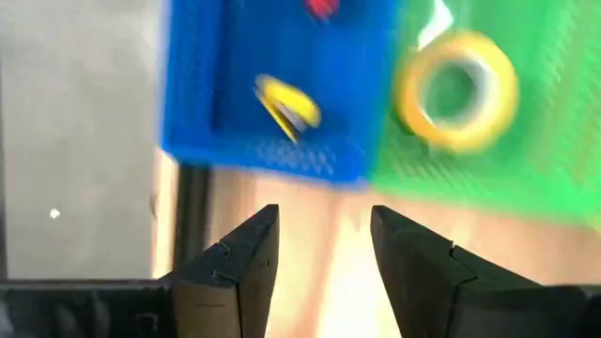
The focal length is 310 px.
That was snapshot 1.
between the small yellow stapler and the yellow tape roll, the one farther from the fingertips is the yellow tape roll.
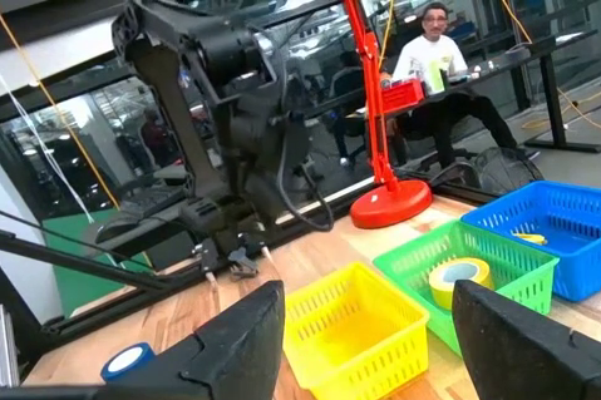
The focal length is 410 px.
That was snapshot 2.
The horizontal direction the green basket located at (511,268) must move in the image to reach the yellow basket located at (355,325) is left.
